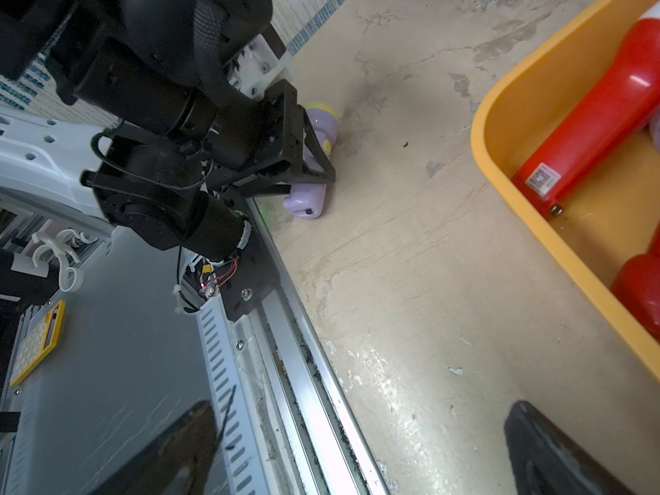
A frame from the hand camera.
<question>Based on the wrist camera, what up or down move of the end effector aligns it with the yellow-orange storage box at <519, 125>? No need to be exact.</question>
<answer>Up by 7 cm.</answer>
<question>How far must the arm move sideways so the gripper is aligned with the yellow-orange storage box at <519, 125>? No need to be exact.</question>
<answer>Right by 11 cm.</answer>
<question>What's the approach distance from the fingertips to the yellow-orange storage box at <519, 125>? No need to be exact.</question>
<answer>17 cm.</answer>
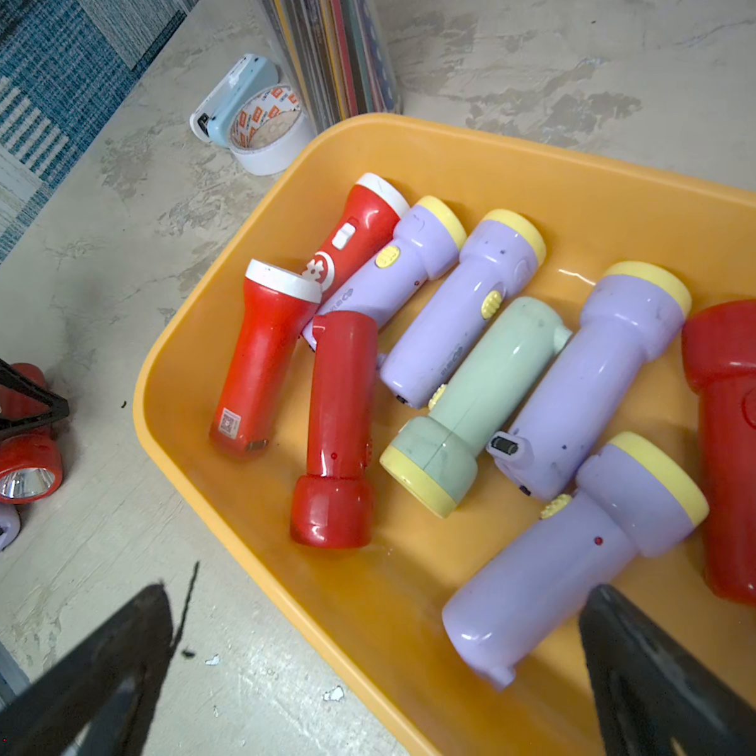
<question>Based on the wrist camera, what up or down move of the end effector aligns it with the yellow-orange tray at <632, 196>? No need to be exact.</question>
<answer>Up by 7 cm.</answer>
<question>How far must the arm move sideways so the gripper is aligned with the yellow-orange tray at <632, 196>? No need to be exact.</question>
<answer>Right by 13 cm.</answer>
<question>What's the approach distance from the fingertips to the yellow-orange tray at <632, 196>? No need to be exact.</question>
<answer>17 cm.</answer>
